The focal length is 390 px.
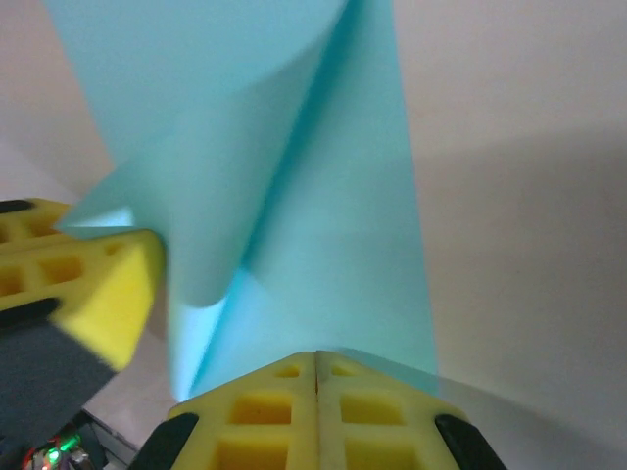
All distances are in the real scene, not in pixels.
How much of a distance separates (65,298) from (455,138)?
0.095m

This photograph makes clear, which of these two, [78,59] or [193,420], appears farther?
[78,59]

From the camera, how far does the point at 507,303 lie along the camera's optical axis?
0.224 ft

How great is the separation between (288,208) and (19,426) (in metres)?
0.093

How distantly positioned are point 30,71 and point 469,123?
0.487ft

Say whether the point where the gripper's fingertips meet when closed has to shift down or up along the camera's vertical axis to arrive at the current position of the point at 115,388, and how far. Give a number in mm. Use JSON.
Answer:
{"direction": "down", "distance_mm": 55}

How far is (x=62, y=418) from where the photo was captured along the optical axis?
4.35 inches

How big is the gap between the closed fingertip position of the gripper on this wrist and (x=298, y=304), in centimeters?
1.8

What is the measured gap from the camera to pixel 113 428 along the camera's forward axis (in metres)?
0.257

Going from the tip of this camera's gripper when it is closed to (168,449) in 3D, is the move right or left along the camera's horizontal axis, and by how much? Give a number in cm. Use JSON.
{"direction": "left", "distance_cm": 2.2}

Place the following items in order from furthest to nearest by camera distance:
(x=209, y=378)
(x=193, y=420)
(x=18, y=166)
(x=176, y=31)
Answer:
(x=18, y=166) > (x=209, y=378) > (x=176, y=31) > (x=193, y=420)

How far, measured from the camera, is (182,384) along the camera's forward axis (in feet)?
0.456

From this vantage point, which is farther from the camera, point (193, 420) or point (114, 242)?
point (114, 242)

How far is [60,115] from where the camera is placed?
13.4 centimetres

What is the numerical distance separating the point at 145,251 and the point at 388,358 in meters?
0.077

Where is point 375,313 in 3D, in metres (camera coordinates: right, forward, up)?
(0.014, 0.087, -0.018)

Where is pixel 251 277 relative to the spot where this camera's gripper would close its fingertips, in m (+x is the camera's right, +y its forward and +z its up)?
(-0.018, 0.014, 0.022)

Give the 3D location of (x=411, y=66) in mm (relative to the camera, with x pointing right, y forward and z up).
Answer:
(16, 62, 27)

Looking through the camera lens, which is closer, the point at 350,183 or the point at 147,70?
the point at 350,183

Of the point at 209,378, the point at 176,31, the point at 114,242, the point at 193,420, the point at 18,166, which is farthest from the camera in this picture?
the point at 18,166

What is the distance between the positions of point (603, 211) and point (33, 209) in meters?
0.141

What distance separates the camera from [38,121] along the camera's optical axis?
145 millimetres

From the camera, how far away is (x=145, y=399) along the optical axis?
197mm

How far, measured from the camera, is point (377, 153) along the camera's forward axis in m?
0.071

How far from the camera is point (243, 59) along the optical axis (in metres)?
0.081

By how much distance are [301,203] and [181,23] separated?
1.92 inches

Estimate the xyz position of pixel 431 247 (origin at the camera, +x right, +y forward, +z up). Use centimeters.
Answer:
(2.3, 7.3, -0.2)
